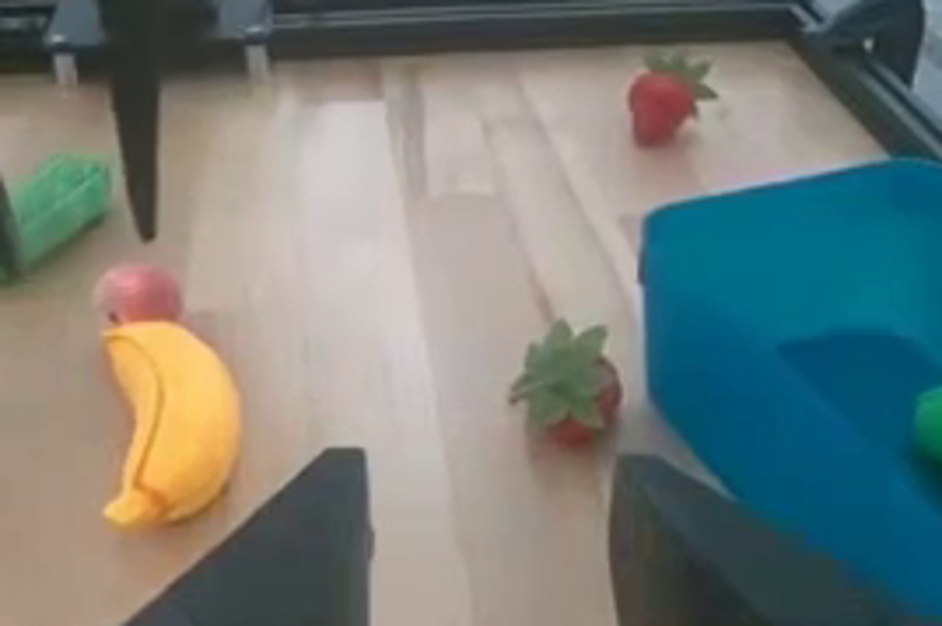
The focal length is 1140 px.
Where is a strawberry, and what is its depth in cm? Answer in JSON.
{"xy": [569, 389], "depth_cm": 38.3}
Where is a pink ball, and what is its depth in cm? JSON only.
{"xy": [141, 295], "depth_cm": 43.0}
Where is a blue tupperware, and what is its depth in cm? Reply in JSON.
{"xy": [849, 285], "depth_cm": 43.0}
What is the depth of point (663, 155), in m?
0.557
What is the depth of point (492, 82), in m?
0.630
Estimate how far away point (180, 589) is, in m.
0.076
